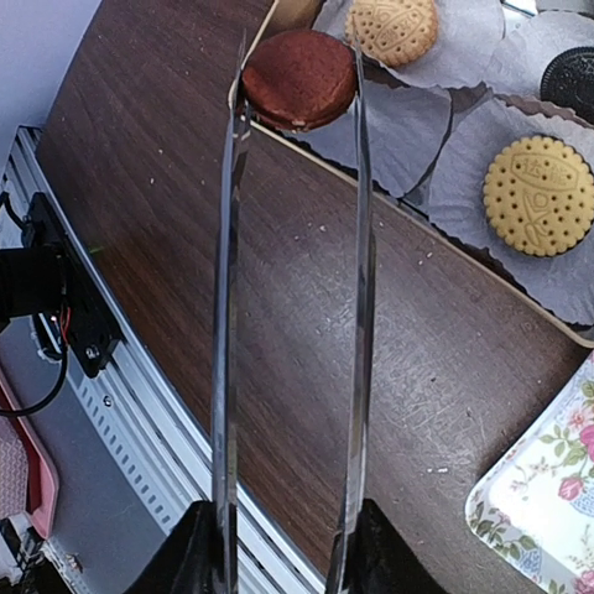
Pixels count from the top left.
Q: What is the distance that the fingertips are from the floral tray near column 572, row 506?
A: Close to 16.2 cm.
